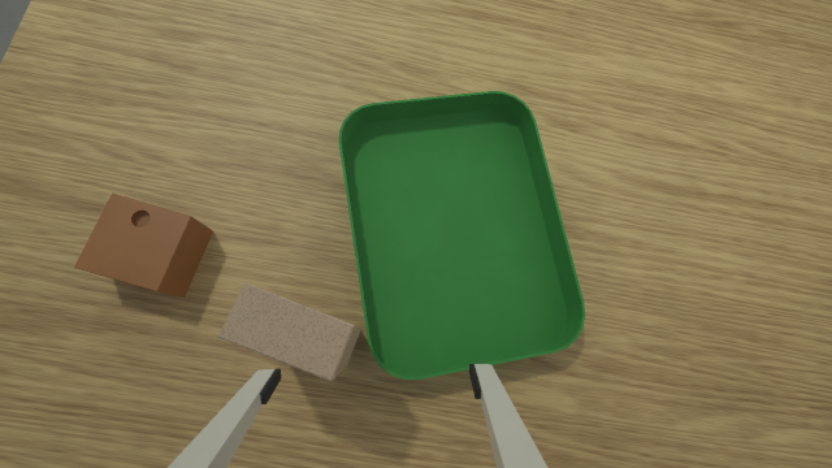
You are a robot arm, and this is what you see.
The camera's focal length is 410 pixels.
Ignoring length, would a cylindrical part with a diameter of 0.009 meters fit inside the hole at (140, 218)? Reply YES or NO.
YES.

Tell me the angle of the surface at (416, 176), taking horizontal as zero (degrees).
~0°.

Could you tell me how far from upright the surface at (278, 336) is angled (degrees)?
~90°.

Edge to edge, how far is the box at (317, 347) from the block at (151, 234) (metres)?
~0.080 meters.

